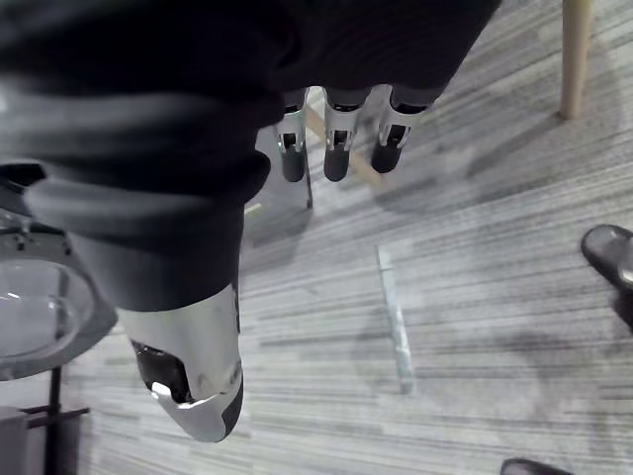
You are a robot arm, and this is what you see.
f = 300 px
Query: In this picture, how far from the camera is the chair leg located at (576, 48)? [inches] Just the number.
Result: 13.6
Query: In this picture, how far from the camera is pixel (402, 73)? [inches] Just the number.
Result: 2.7
Query: In this picture, how far from the camera is pixel (614, 413)? [inches] Just the number.
Result: 16.6
Query: In this picture, how far from the camera is pixel (437, 237)? [inches] Just the number.
Result: 23.7
Query: In this picture, how far from the camera is pixel (599, 225)? [inches] Just the number.
Result: 18.1
Query: In this picture, how far from the camera is pixel (287, 284)? [inches] Just the number.
Result: 32.7
Query: Report the depth difference of pixel (159, 419) with respect to pixel (332, 389). [inches] Just the number.
Result: 16.7
Query: Find the distance between the chair leg located at (576, 48) and pixel (159, 419). [inches] Just the number.
Result: 58.3
